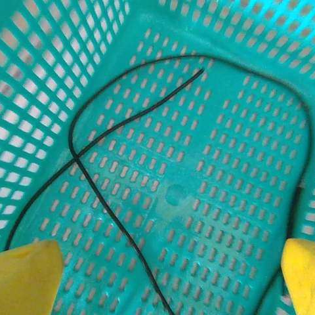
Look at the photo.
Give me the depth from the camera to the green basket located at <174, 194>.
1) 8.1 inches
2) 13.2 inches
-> 1
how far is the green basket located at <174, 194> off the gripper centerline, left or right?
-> Right 0.1 inches
